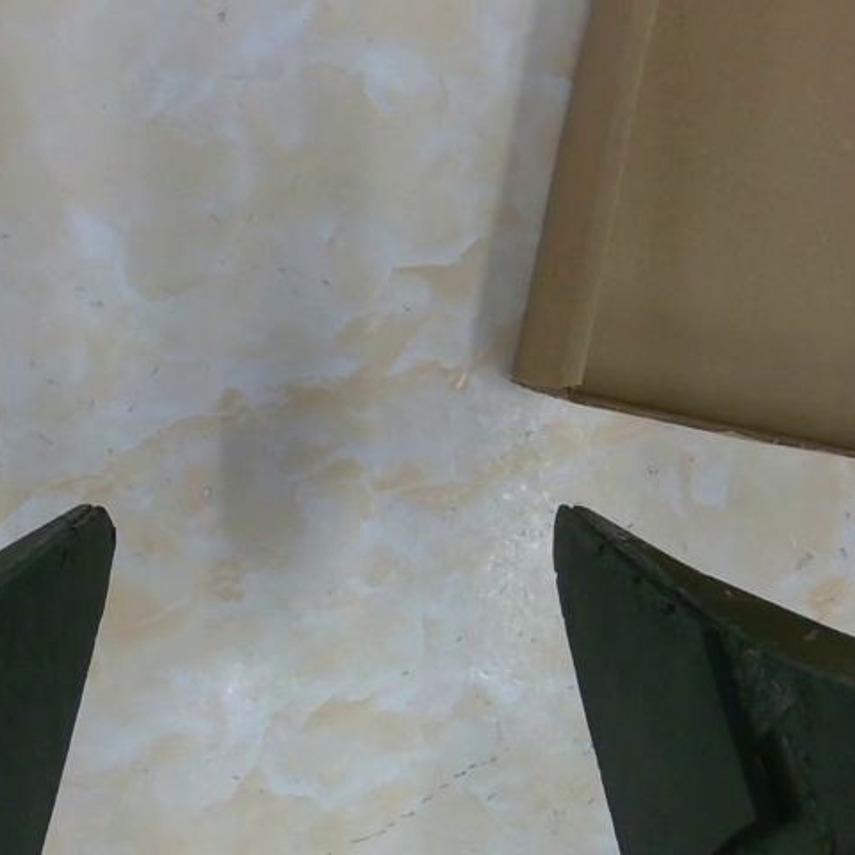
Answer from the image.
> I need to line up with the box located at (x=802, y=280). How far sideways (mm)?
138 millimetres right
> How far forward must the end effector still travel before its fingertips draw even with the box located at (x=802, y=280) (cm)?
9.6 centimetres
